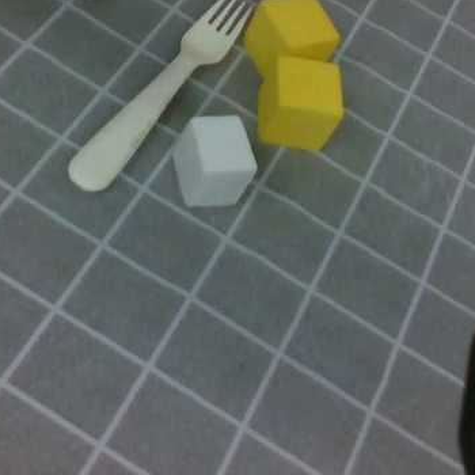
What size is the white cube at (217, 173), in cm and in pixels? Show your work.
True size ≈ 4.6 cm
Edges: (205, 116), (224, 205)
Size in the image = √((224 - 205)² + (205 - 116)²) = 91 px
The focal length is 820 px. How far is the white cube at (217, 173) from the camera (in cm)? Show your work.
Depth = focal length × true size / size in the image = 820 × 4.6 / 91 = 41.5 cm
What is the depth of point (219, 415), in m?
0.352
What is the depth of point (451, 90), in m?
0.502
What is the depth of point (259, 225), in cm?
41.1
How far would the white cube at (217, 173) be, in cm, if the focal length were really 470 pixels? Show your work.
Depth = focal length × true size / size in the image = 470 × 4.6 / 91 = 23.8 cm
